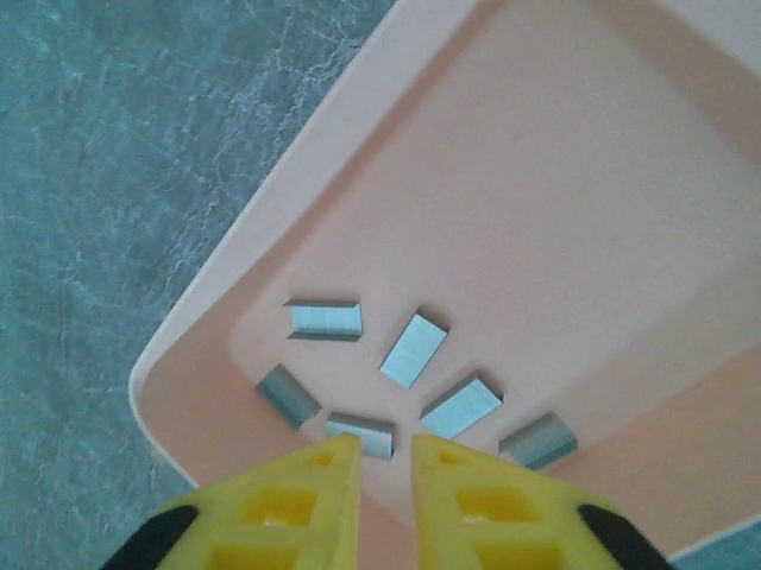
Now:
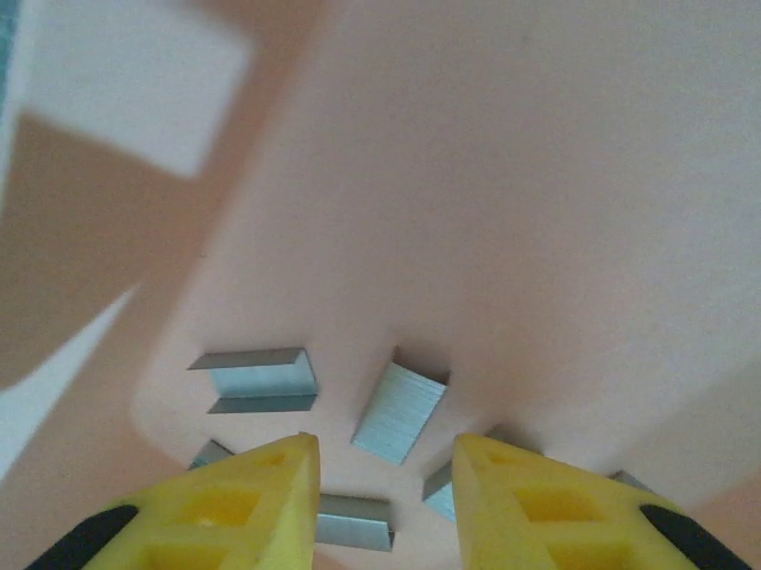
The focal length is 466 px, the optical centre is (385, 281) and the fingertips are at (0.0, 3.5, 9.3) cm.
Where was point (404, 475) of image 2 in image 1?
[410, 401]
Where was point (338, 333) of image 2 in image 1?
[383, 292]
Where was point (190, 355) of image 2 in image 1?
[281, 299]
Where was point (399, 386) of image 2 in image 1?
[418, 331]
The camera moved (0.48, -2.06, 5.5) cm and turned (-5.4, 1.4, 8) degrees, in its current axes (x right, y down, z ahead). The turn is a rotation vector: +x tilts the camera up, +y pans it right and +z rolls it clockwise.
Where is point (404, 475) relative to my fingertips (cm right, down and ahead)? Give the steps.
Match in image 1: (410, 401)
Lens distortion: small
Corrected for the turn = (410, 401) rotated by (5.4, -1.4, -8) degrees = (411, 351)
Shift in y = 351 - 475 = -124 px
Pixels from centre = 351 - 281 = 70 px
Depth = (focal length × move down - pixels from centre × move ahead) / shift = (466 × (-2.06) - 70 × 5.5) / (-124) = (-959.96 - 385) / (-124) = -1344.96 / (-124) = 10.8 cm
Right of the camera = (x - centre x) × depth / focal length = (404 - 385) × 10.8 / 466 = 0.4 cm
Down from the camera = (y - centre y) × depth / focal length = (475 - 281) × 10.8 / 466 = 4.5 cm
From the fingertips = (right, down, depth) - fingertips = (0.4, 4.5, 10.8) - (0.0, 3.5, 9.3) = (0.4, 1.0, 1.5) cm
Would closing now pinch that exact spot? maybe
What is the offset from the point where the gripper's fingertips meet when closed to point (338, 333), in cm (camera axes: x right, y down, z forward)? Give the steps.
Match in image 1: (383, 292)
Lens distortion: small
Corrected for the turn = (383, 292) rotated by (5.4, -1.4, -8) degrees = (370, 249)
Shift in y = 249 - 333 = -84 px
Pixels from centre = 249 - 281 = -32 px
Depth = (focal length × move down - pixels from centre × move ahead) / shift = (466 × (-2.06) - (-32) × 5.5) / (-84) = (-959.96 - (-176)) / (-84) = -783.96 / (-84) = 9.3 cm
Right of the camera = (x - centre x) × depth / focal length = (338 - 385) × 9.3 / 466 = -0.9 cm
Down from the camera = (y - centre y) × depth / focal length = (333 - 281) × 9.3 / 466 = 1.0 cm
From the fingertips = (right, down, depth) - fingertips = (-0.9, 1.0, 9.3) - (0.0, 3.5, 9.3) = (-0.9, -2.5, 0.0) cm
Would closing now pinch that exact spot? no
